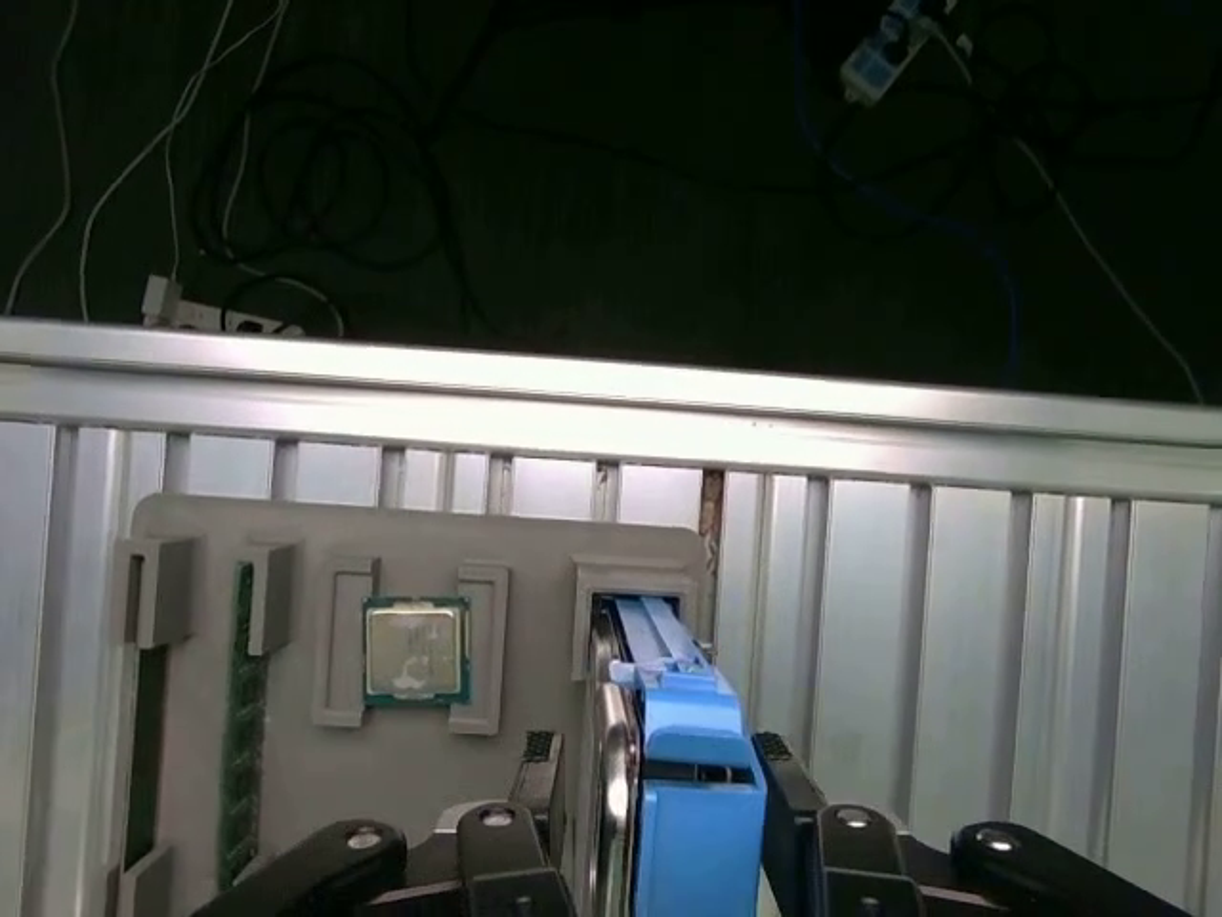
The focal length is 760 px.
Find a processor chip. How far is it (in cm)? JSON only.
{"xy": [415, 652], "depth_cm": 26.0}
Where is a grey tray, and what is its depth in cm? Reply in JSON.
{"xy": [251, 545], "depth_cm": 25.0}
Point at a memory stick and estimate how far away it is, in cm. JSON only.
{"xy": [241, 709], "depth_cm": 25.2}
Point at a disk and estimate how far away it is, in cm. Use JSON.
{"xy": [686, 717], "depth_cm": 12.8}
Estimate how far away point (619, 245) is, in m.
1.12
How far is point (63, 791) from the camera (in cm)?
27.5
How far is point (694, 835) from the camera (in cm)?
12.4
